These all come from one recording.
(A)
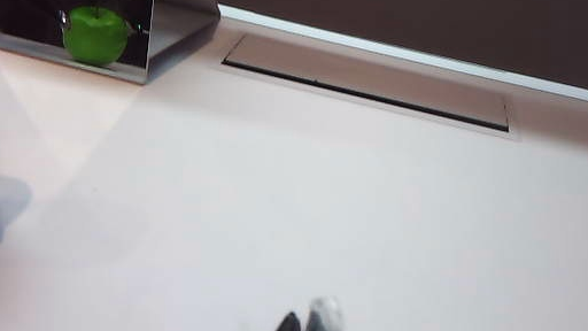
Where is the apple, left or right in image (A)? left
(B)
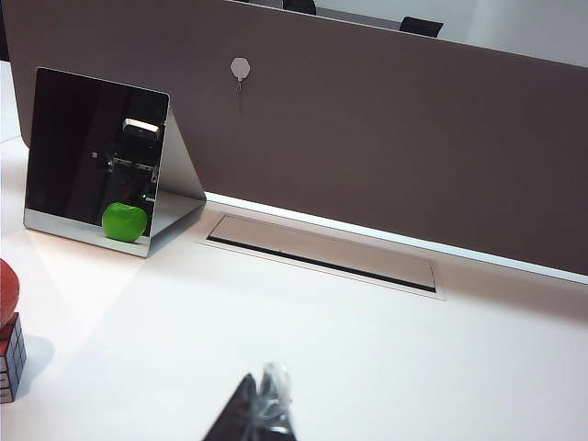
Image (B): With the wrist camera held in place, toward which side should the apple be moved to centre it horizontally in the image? right
